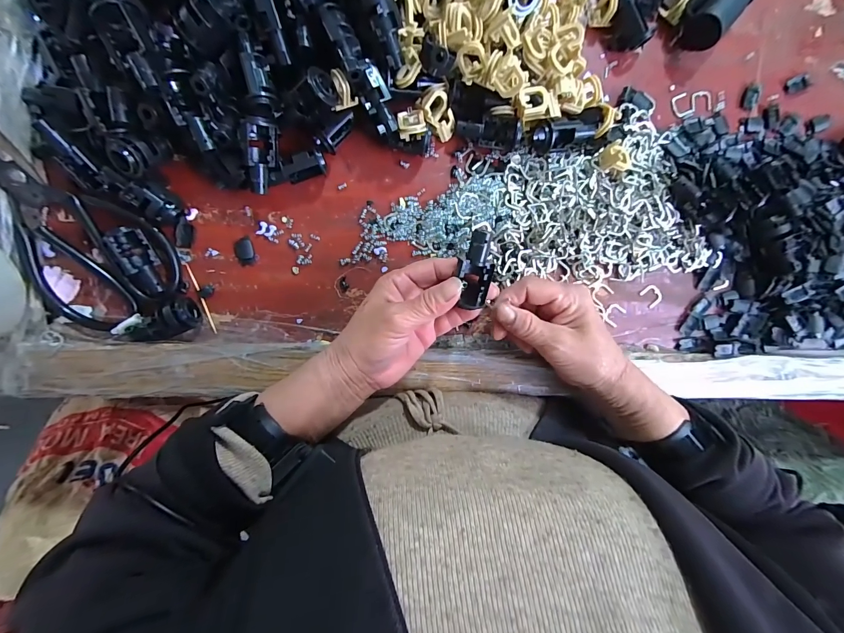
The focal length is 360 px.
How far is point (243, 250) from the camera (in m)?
0.302
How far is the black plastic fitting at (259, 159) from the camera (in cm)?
27.3
